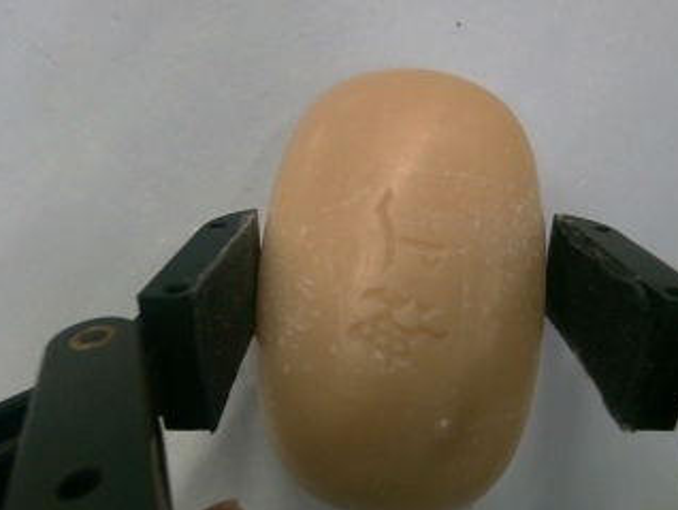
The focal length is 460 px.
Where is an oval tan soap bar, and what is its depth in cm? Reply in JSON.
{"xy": [401, 272], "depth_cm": 8.0}
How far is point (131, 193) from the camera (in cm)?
11.6
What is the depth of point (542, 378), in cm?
11.2
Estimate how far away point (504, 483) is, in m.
0.109
